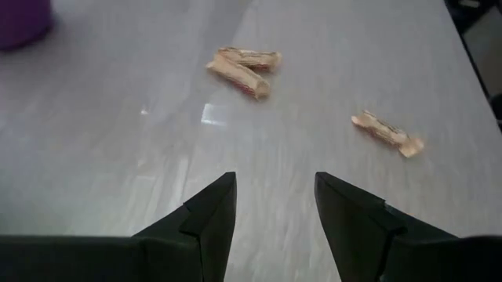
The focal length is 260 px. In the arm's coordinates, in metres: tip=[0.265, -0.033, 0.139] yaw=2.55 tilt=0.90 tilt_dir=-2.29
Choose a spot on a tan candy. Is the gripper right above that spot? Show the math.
Tan candy: pixel (389, 133)
Spot straight below the gripper: (239, 243)
Gap right in the image: about 0.168 m
Gap up in the image: about 0.120 m
Image right, in the arm's axes = (cos(yaw), sin(yaw)) = (cos(2.55), sin(2.55)) = (-0.830, 0.558)
Image up, in the arm's axes = (-sin(yaw), cos(yaw)) = (-0.558, -0.830)
Move = gap right * image right + gap up * image up = 0.168 * (-0.830, 0.558) + 0.120 * (-0.558, -0.830) = (-0.206, -0.006) m
New position = tip + move = (0.265, -0.033) + (-0.206, -0.006) = (0.059, -0.039) m
Length of the move = sqrt((-0.206)^2 + (-0.006)^2) = 0.206 m
Lined up (within 0.02 m)? 0.206 >= 0.02, so no
